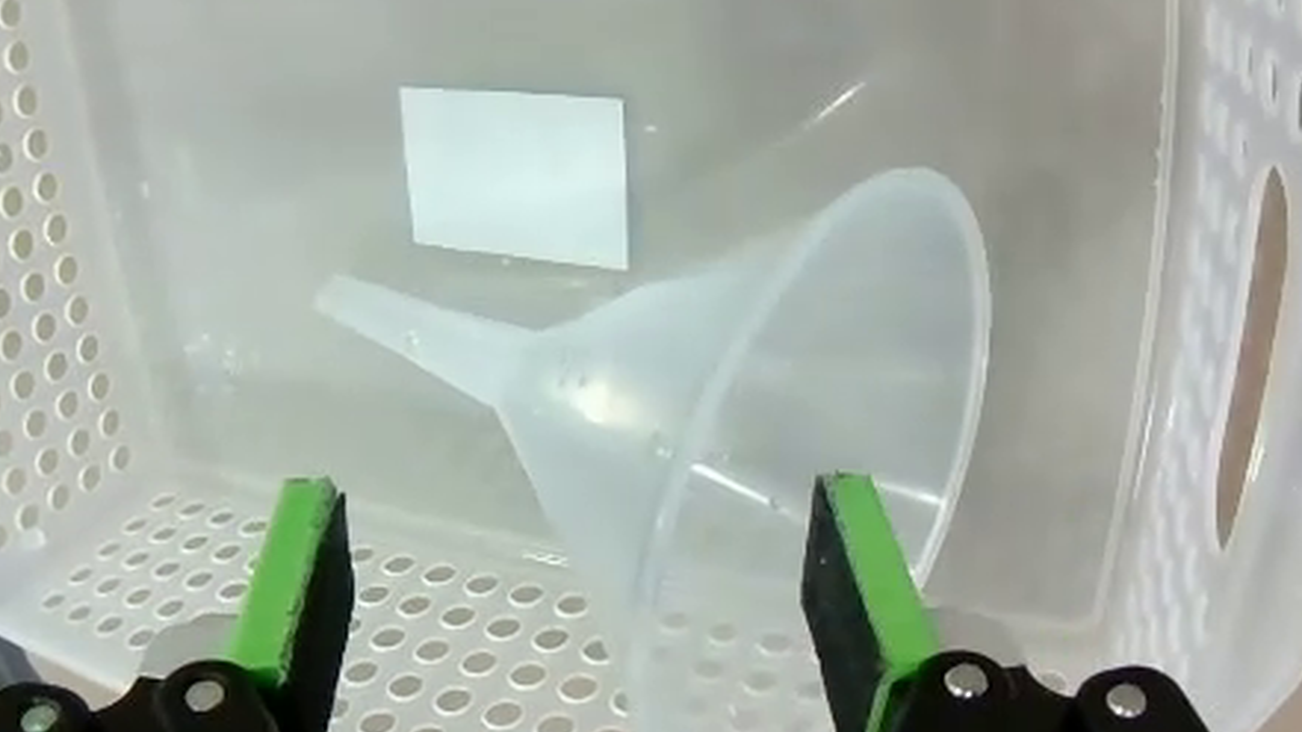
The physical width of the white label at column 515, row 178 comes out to 36 mm.
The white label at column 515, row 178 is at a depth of 222 mm.
